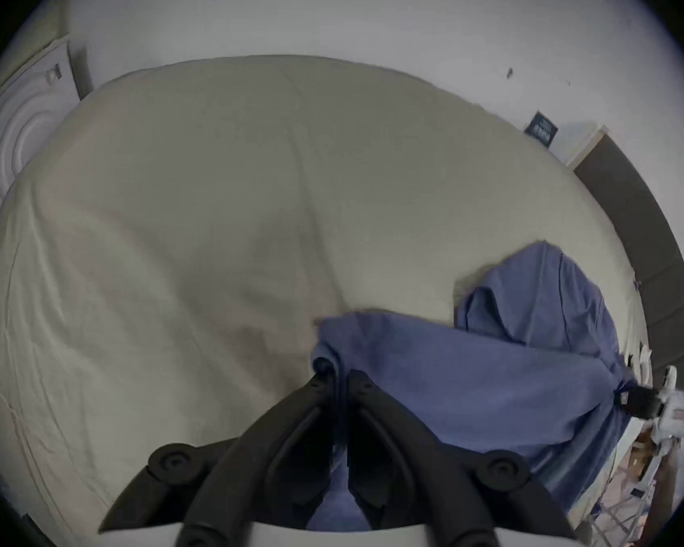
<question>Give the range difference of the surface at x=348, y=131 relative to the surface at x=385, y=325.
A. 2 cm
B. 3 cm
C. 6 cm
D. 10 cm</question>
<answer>D.</answer>
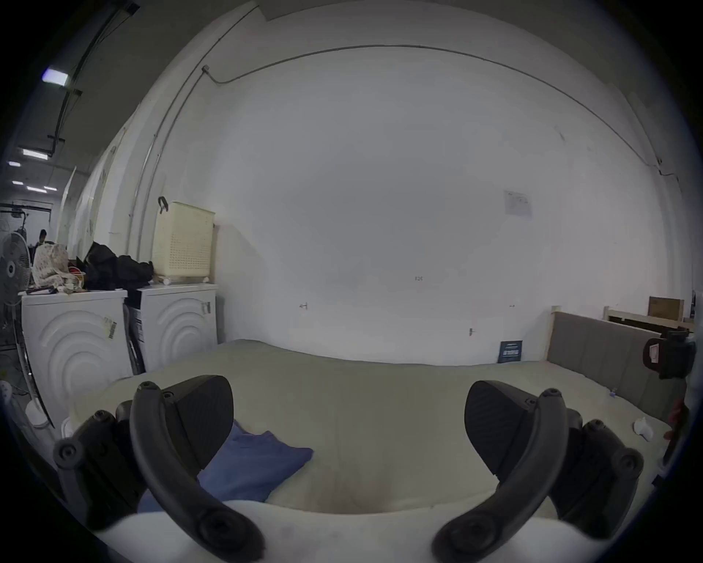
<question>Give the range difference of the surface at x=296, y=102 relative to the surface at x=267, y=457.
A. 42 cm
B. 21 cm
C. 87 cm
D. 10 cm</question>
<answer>C.</answer>
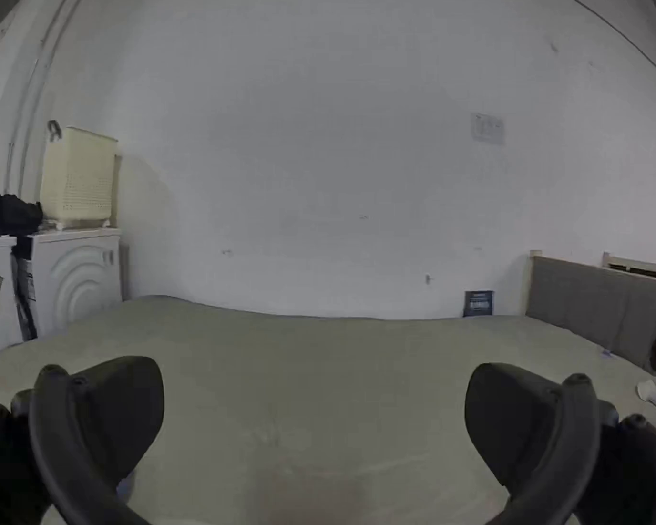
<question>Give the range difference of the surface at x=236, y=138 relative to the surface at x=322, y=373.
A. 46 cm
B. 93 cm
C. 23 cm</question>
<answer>A.</answer>
